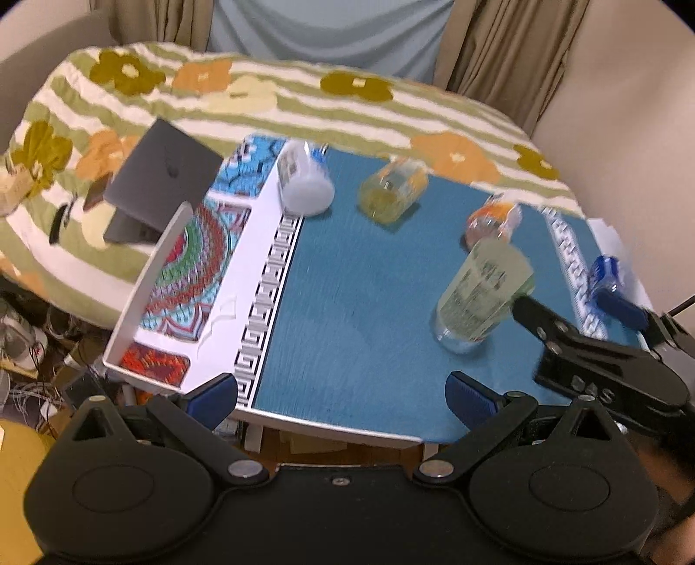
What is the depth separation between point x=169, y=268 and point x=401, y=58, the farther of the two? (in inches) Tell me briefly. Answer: Depth difference is 37.4 inches.
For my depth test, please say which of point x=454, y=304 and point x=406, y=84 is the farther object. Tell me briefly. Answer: The farther one is point x=406, y=84.
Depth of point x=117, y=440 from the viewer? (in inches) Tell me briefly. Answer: It's 2.4 inches away.
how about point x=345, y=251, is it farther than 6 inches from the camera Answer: yes
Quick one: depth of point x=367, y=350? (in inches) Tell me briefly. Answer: Roughly 12.0 inches from the viewpoint.
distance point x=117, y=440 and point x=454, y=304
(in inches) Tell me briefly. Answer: About 10.5 inches.
